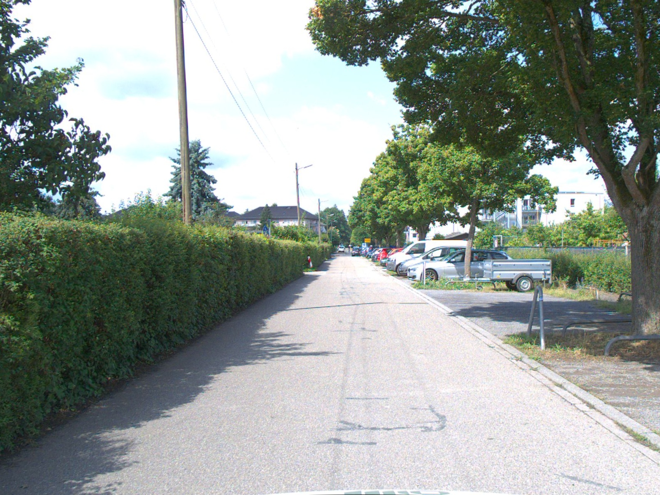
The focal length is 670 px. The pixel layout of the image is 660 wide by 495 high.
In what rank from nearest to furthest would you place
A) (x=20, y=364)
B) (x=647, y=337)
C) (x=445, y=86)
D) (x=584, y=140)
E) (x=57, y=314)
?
(x=20, y=364) < (x=57, y=314) < (x=647, y=337) < (x=584, y=140) < (x=445, y=86)

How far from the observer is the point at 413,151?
38326 millimetres

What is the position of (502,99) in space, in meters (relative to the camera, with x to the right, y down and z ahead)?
(3.95, -3.24, 15.10)

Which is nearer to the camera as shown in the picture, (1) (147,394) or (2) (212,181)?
(1) (147,394)

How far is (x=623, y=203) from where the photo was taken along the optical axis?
33.4 feet

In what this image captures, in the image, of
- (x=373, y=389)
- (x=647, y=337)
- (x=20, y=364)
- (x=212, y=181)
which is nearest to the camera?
(x=20, y=364)

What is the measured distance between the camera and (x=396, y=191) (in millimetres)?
38337

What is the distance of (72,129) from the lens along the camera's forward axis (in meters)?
7.87

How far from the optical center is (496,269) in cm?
2283

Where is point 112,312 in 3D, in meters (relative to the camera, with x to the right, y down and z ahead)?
(-2.24, 0.64, 6.98)

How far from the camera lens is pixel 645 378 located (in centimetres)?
768

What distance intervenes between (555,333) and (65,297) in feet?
26.5

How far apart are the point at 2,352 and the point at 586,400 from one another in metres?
5.30

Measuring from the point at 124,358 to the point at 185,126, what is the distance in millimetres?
6664

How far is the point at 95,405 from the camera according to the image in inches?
250

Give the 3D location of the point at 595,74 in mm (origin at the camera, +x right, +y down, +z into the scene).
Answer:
(4416, -2754, 10890)

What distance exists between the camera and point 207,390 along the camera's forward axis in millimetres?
6990

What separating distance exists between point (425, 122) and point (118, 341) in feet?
29.7

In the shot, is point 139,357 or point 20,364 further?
point 139,357

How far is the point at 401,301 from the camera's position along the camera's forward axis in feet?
60.5

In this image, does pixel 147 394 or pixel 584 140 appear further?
pixel 584 140

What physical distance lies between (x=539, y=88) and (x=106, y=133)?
616cm

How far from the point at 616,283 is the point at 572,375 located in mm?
16171
